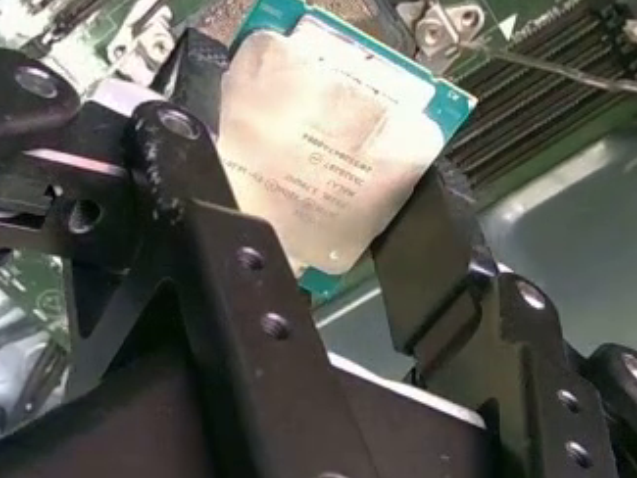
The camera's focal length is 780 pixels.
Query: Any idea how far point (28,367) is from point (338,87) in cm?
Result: 23.6 cm.
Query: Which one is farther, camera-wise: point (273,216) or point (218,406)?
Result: Point (273,216).
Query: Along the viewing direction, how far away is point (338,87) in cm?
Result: 14.0 cm.
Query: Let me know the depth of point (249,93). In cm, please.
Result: 13.9 cm.
